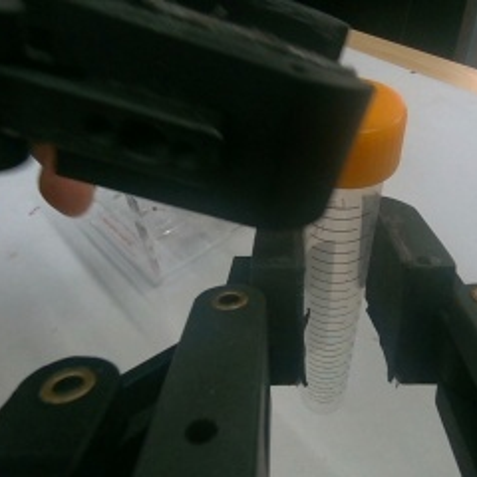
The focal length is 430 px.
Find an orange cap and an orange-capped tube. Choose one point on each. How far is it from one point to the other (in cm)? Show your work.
Orange cap: pixel (372, 161), depth ≈ 6.7 cm
Orange-capped tube: pixel (336, 235), depth ≈ 8.0 cm
Offset in the image plane ≈ 1.2 cm
Depth offset = 8.0 - 6.7 = 1.3 cm
Total distance = sqrt(offset in the image plane^2 + depth offset^2) = sqrt(1.2^2 + 1.3^2) = 1.8 cm
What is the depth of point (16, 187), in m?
0.301
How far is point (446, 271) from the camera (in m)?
0.075
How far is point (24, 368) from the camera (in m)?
0.202
